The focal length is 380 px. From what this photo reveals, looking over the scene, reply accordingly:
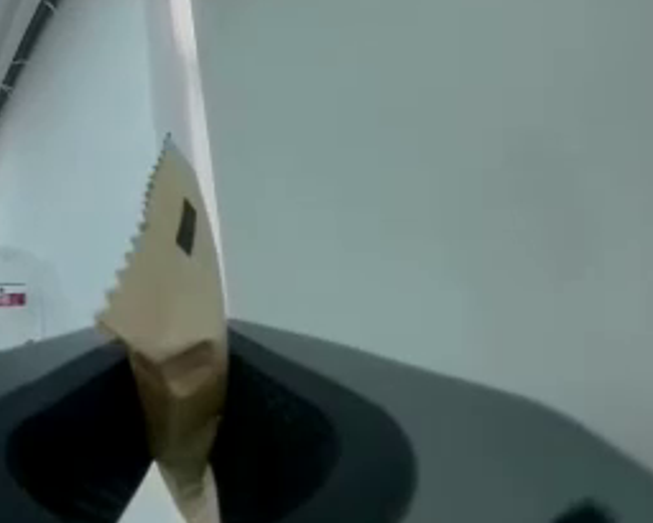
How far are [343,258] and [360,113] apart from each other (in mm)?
293

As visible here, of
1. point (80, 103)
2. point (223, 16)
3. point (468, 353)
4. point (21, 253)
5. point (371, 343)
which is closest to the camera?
point (468, 353)

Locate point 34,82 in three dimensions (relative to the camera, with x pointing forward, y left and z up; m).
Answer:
(1.566, 1.611, 0.938)

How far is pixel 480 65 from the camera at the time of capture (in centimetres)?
63.2

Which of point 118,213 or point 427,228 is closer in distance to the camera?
point 427,228

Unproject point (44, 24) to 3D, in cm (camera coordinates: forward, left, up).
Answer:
(148.9, 156.1, 130.5)

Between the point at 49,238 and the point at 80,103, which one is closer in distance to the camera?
the point at 80,103

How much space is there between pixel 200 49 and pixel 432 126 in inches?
28.94

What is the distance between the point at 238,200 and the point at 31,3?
1715mm

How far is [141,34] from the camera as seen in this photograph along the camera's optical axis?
884mm

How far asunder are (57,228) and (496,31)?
1603 millimetres

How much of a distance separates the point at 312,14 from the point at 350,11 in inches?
4.02

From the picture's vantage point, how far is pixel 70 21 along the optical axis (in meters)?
1.236

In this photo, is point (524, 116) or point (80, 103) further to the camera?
point (80, 103)

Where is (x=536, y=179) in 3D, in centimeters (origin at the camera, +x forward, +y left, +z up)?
(62.4, -34.0, 10.9)

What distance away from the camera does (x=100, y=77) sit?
105.0 cm

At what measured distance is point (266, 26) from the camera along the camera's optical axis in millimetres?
846

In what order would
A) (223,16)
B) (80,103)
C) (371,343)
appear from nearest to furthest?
(371,343), (223,16), (80,103)

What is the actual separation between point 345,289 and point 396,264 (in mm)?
122

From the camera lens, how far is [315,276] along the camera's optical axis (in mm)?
863

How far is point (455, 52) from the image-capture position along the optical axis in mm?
647

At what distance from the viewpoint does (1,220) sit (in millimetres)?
2025

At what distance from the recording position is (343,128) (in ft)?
2.572
